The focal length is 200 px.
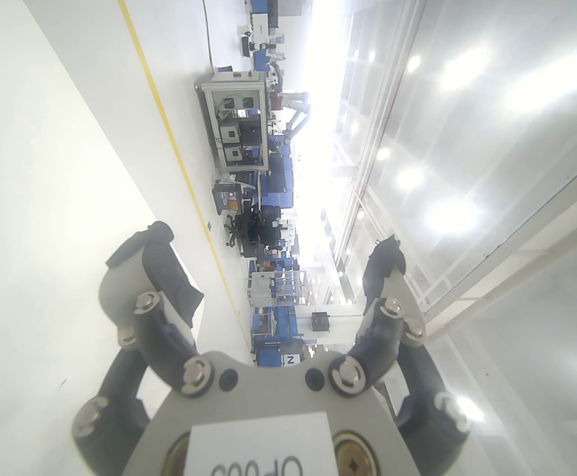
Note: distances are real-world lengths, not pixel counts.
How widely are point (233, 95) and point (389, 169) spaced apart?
154.73 inches

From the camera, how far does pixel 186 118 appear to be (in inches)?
93.05

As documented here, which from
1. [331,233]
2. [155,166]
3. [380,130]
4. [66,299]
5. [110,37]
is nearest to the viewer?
[66,299]

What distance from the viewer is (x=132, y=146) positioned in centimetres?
149.6

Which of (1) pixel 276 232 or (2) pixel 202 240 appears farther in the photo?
(1) pixel 276 232

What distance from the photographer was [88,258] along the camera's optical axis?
36.0 centimetres

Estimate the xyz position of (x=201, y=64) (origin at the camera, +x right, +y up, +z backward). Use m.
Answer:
(-1.083, 2.460, -2.874)

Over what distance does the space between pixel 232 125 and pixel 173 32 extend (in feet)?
3.72

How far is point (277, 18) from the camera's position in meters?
4.92

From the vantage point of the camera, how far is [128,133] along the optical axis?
145.7cm

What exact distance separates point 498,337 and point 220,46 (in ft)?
23.16

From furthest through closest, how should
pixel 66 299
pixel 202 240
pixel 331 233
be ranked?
pixel 331 233 → pixel 202 240 → pixel 66 299

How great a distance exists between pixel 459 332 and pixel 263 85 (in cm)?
575.5

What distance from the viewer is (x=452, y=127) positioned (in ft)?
10.74

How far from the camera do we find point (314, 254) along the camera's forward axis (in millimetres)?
6876

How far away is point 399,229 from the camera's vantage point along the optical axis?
4.75 metres

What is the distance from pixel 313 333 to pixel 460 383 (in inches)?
140.07

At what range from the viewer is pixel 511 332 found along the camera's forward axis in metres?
3.17

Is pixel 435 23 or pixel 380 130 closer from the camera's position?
pixel 435 23

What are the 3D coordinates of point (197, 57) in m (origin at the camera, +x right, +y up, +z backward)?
(-1.084, 2.422, -2.729)

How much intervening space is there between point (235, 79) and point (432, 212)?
4.04m

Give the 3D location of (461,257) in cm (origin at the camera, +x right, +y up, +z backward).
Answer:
(304.2, -34.2, -331.9)
